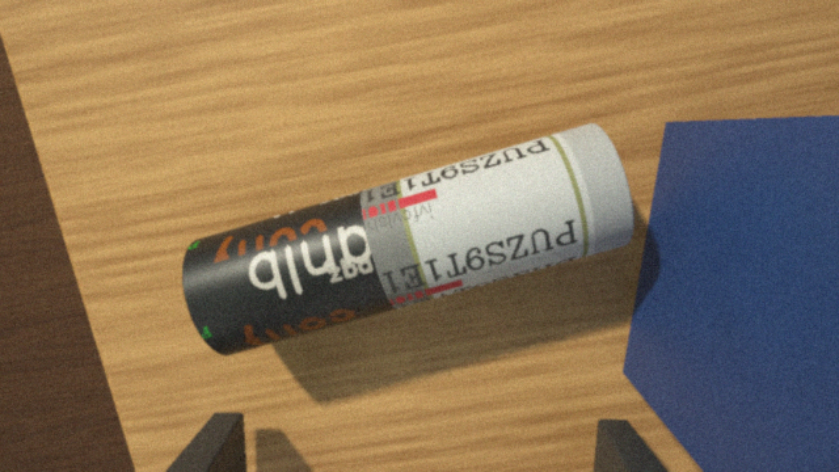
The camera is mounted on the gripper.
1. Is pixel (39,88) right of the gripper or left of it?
left
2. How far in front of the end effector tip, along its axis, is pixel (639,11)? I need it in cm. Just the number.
0.9
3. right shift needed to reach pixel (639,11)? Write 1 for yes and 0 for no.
1
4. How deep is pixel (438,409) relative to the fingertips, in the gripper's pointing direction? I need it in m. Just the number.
0.007
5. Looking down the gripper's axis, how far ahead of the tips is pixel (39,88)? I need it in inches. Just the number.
0.3
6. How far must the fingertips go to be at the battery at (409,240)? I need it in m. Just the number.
0.048
